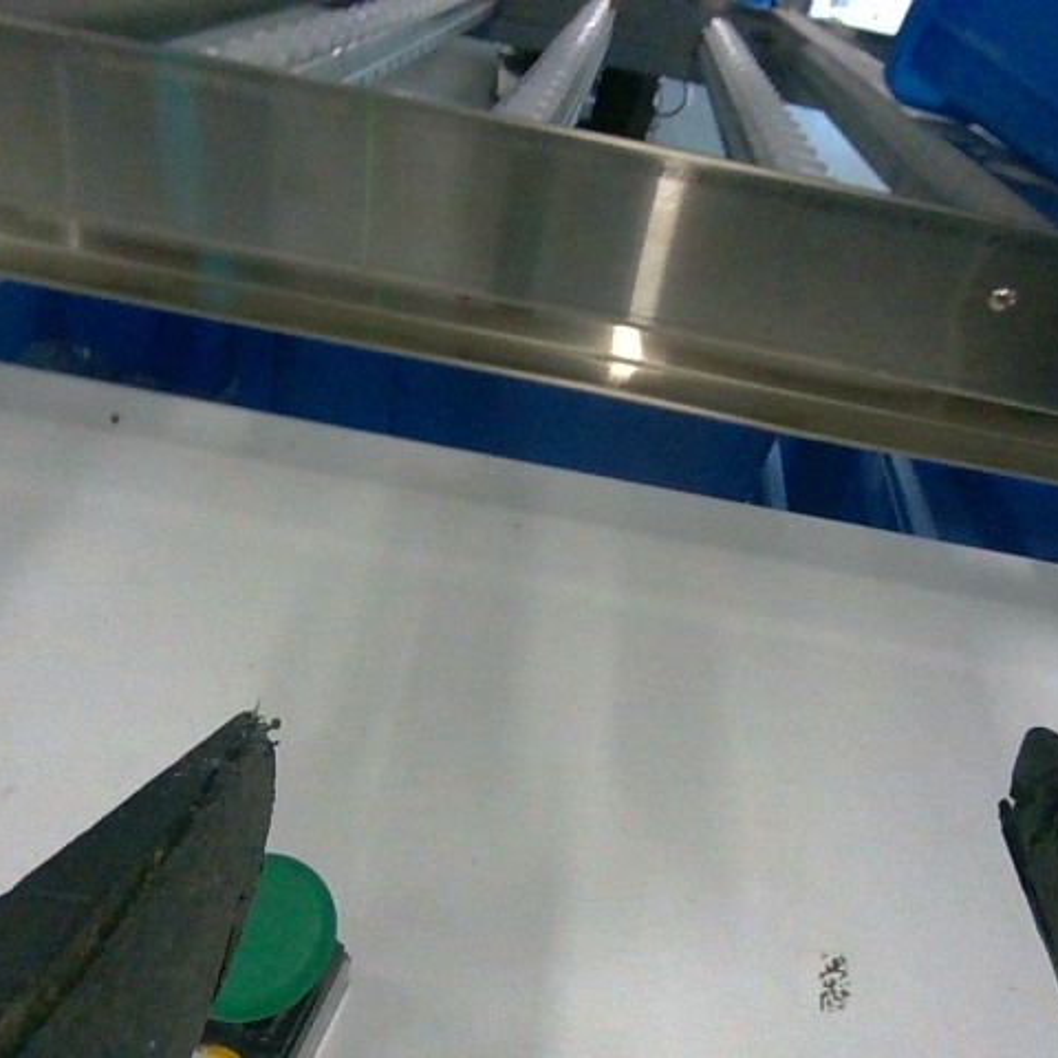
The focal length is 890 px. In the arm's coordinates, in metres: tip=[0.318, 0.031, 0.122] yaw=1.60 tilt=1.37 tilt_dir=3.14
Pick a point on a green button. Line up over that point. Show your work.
Green button: pixel (278, 940)
Where the gripper would land: below the picture
Offset right in the picture ≈ -0.054 m
Offset up in the picture ≈ 0.029 m
Picture right, in the arm's axes = (cos(yaw), sin(yaw)) = (cos(1.60), sin(1.60)) = (-0.029, 1.000)
Picture up, in the arm's axes = (-sin(yaw), cos(yaw)) = (-1.000, -0.029)
Move = offset right · picture right + offset up · picture up = -0.054 · (-0.029, 1.000) + 0.029 · (-1.000, -0.029) = (-0.027, -0.055) m
Goal = tip + move = (0.318, 0.031) + (-0.027, -0.055) = (0.291, -0.024) m
Distance to move = √((-0.027)² + (-0.055)²) = 0.061 m
Already lined up (within 0.02 m)? 0.061 ≥ 0.02, so no
